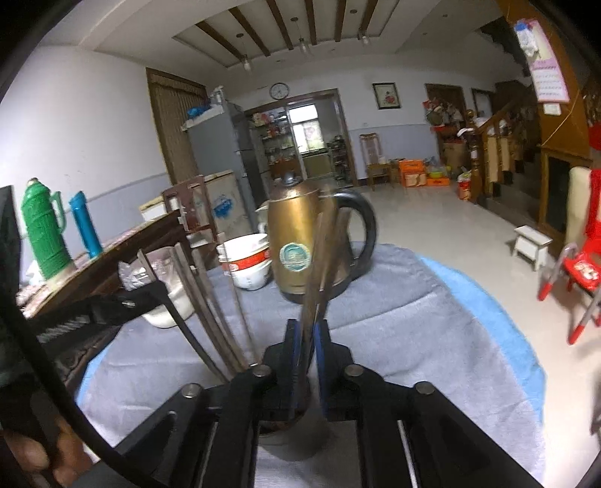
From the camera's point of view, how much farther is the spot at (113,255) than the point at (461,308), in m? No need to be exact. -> Roughly 0.2m
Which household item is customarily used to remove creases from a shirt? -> A clothes iron
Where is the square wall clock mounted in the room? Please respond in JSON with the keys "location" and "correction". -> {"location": "on the back wall, above the doorway", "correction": "the clock is round, not square"}
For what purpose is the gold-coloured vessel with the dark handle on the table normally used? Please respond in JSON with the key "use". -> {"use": "heating and pouring water"}
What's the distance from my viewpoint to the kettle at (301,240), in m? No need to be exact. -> Roughly 0.4m
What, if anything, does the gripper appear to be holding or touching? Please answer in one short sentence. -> The black jaws appear to be closed around some brown chopsticks.
